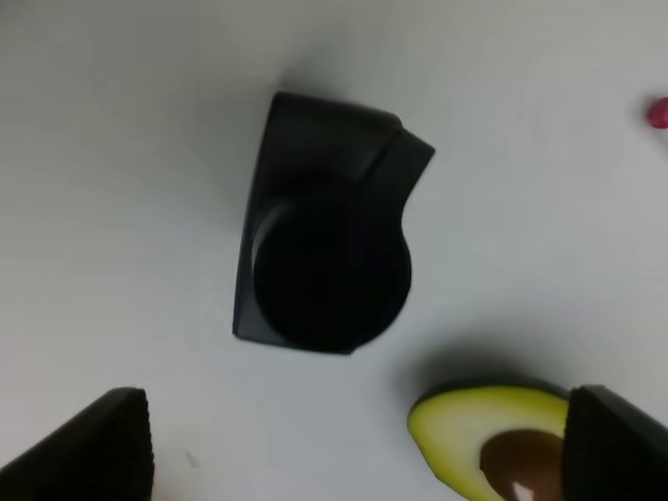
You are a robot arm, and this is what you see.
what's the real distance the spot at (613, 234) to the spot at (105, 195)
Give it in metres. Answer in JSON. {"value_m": 0.232}
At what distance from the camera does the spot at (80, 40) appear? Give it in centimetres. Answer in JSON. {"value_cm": 26.1}
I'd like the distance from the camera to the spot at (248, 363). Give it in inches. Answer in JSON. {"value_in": 11.8}
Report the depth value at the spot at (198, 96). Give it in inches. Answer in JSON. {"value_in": 10.6}
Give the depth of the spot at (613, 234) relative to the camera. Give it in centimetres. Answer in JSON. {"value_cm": 30.0}
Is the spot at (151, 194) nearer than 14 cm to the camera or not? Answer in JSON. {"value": false}
